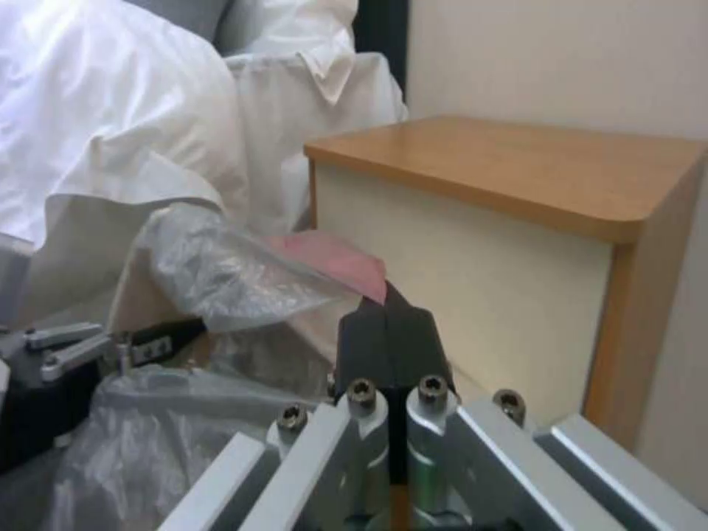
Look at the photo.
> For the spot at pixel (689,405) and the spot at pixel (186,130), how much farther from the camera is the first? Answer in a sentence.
The spot at pixel (689,405) is farther from the camera than the spot at pixel (186,130) by 129 mm.
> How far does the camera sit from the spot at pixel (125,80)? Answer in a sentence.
The distance from the camera to the spot at pixel (125,80) is 369 mm.
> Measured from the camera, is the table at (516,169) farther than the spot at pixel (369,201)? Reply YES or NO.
NO
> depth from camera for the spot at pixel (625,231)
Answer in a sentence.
The spot at pixel (625,231) sits 253 mm from the camera.
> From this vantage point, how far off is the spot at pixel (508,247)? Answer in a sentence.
The distance between the lens and the spot at pixel (508,247) is 310 mm.
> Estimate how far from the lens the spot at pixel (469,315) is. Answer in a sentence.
From where the picture was taken, the spot at pixel (469,315) is about 361 mm away.
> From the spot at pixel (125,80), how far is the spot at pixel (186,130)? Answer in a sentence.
Taking depth into account, the spot at pixel (125,80) and the spot at pixel (186,130) are 66 mm apart.
